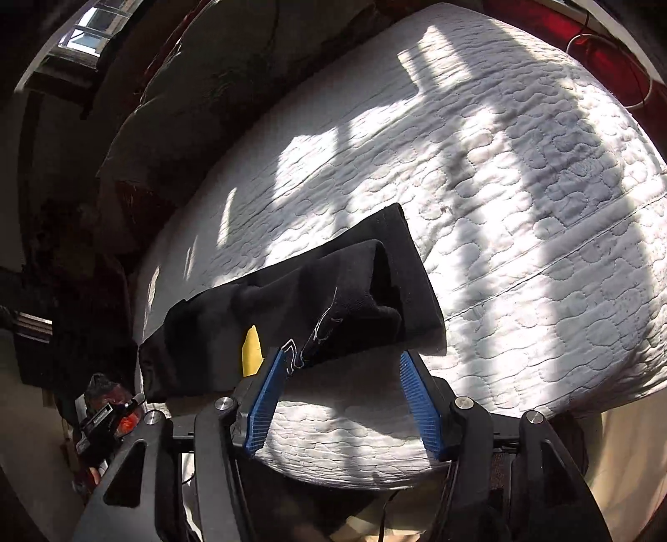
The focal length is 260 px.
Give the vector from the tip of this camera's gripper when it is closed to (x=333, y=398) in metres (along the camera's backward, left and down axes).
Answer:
(-0.072, 0.006, 0.058)

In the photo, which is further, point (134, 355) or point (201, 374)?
point (134, 355)

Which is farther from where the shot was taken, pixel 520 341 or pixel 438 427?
pixel 520 341

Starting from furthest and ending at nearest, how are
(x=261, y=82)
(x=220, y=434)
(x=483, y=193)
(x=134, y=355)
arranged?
(x=134, y=355), (x=261, y=82), (x=483, y=193), (x=220, y=434)

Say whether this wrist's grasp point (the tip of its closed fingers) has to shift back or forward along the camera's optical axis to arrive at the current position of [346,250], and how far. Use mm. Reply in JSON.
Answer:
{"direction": "forward", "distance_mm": 36}

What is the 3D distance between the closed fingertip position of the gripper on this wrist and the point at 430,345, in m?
0.07

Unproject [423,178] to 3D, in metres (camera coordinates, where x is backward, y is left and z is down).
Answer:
(-0.180, -0.065, -0.084)

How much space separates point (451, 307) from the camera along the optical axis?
0.515 feet

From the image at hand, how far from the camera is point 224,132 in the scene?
16.07 inches

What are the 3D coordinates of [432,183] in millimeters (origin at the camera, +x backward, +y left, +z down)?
(-173, -70, -77)

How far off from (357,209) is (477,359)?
5.94 inches

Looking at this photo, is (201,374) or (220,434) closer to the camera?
(220,434)

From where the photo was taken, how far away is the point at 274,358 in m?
0.11

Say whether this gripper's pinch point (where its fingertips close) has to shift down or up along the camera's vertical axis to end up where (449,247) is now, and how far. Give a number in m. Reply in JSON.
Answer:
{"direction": "up", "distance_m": 0.063}

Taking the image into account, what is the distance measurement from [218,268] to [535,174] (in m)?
0.36

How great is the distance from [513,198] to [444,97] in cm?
12.6

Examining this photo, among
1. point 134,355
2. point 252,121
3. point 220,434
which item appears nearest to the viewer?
point 220,434

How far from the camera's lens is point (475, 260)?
15.2 centimetres

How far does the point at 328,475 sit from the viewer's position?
0.21m

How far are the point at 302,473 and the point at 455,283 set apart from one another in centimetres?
25.7

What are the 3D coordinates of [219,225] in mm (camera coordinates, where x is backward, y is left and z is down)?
(-340, 176, -88)

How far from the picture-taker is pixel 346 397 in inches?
7.66

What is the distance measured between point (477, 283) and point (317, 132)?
247 mm

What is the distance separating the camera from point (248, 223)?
301mm

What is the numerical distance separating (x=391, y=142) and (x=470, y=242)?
119 millimetres

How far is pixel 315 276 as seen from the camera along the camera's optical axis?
0.18 metres

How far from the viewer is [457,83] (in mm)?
171
